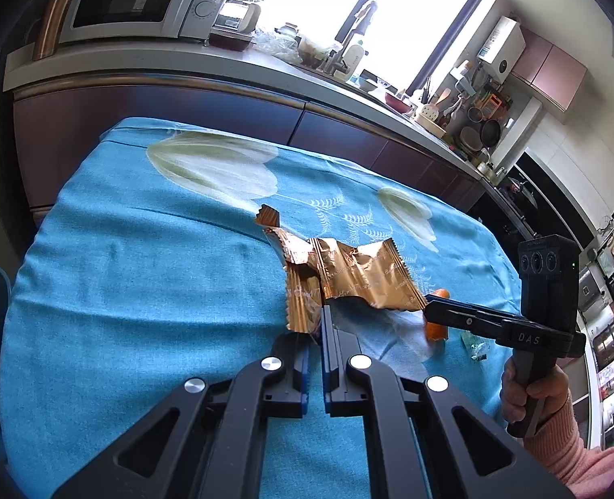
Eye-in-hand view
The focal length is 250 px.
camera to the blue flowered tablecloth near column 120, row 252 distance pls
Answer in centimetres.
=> In camera coordinates, the blue flowered tablecloth near column 120, row 252 has a depth of 14.1 cm.
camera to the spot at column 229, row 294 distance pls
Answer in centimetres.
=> In camera coordinates, the spot at column 229, row 294 has a depth of 16.4 cm.
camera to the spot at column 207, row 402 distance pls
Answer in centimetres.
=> In camera coordinates, the spot at column 207, row 402 has a depth of 6.3 cm.
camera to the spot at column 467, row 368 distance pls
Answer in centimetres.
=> In camera coordinates, the spot at column 467, row 368 has a depth of 21.4 cm.
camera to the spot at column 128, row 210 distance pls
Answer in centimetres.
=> In camera coordinates, the spot at column 128, row 210 has a depth of 16.1 cm.
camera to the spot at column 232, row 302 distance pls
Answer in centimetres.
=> In camera coordinates, the spot at column 232, row 302 has a depth of 16.2 cm.
